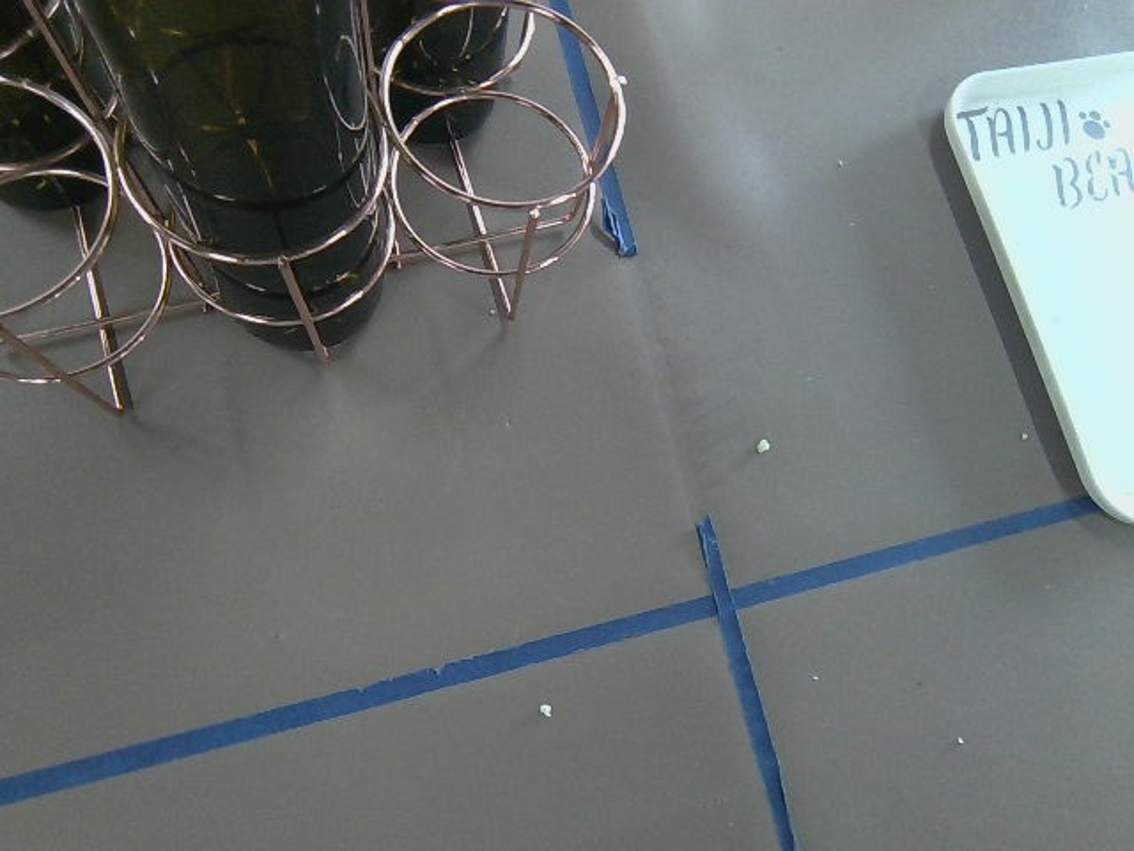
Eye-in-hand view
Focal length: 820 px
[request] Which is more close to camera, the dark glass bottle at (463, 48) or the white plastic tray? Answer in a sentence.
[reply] Checking the dark glass bottle at (463, 48) against the white plastic tray, the one with less depth is the dark glass bottle.
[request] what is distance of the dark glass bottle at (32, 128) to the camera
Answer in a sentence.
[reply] From the viewpoint of this photo, the dark glass bottle at (32, 128) is 0.316 meters away.
